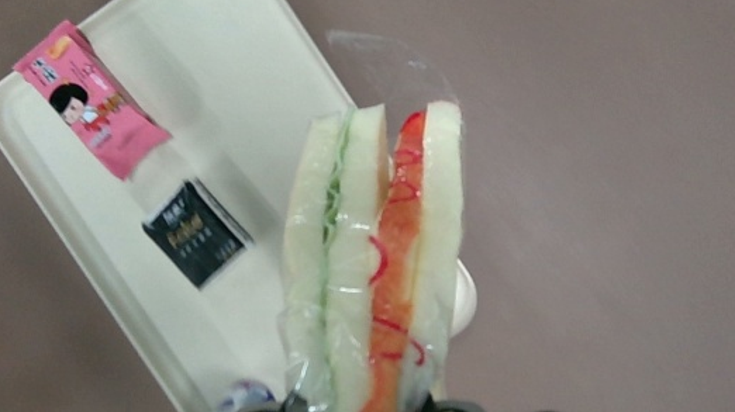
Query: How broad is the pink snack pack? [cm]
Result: 4.9 centimetres
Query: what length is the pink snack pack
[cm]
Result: 11.5 centimetres
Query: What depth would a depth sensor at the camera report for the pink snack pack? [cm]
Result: 41.5 centimetres
